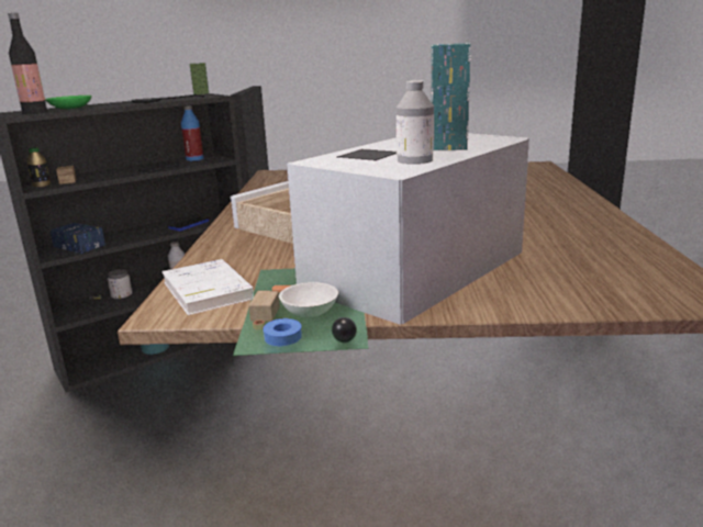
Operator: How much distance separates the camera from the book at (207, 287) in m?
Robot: 1.18
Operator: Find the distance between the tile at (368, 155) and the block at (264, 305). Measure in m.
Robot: 0.35
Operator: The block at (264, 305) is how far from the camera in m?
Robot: 1.07
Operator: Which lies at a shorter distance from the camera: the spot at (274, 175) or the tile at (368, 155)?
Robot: tile at (368, 155)
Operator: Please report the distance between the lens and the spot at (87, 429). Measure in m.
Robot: 1.97
